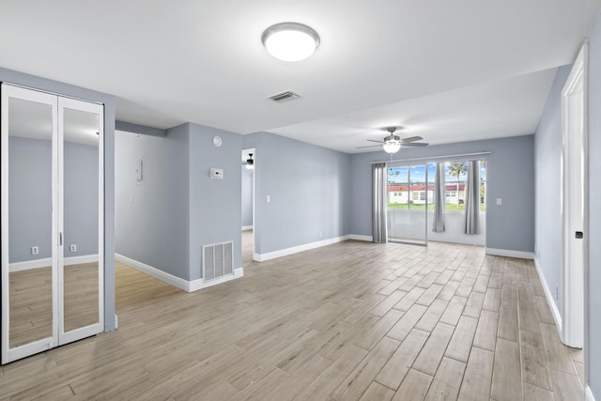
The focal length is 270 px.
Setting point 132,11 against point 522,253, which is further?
point 522,253

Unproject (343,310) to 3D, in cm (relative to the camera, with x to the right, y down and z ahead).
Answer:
(49, 125, 309)

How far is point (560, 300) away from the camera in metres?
2.64

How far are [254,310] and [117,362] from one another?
133cm

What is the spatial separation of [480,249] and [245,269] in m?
5.62

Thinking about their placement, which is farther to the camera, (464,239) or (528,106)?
(464,239)

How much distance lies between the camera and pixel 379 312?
302 centimetres

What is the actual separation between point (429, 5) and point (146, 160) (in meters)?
4.44

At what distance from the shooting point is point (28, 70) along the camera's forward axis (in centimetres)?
220

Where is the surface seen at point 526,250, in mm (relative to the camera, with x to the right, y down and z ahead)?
(4606, 1015, 5535)

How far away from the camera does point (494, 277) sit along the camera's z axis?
430 cm

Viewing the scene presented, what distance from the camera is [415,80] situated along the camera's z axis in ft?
7.90

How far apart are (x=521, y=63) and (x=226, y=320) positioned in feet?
11.5

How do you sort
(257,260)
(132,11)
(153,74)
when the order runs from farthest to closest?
1. (257,260)
2. (153,74)
3. (132,11)

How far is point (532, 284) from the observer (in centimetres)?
396

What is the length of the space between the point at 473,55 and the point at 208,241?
12.2 ft

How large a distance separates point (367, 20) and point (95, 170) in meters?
2.67

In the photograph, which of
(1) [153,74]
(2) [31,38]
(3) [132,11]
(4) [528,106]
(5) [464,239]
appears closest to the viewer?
(3) [132,11]

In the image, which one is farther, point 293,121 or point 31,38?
point 293,121

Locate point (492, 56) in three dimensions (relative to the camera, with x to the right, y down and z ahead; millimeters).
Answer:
(1418, -1061, 2004)

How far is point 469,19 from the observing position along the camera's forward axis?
1576mm

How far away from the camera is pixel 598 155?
1.53 metres

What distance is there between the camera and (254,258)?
5.47 metres
